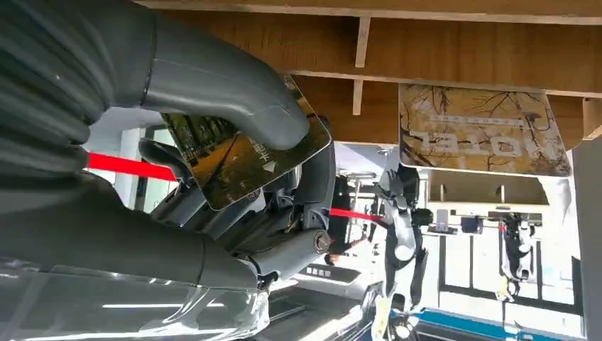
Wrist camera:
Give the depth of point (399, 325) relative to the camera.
1.90 metres
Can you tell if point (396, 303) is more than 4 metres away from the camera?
no
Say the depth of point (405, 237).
1.73 metres
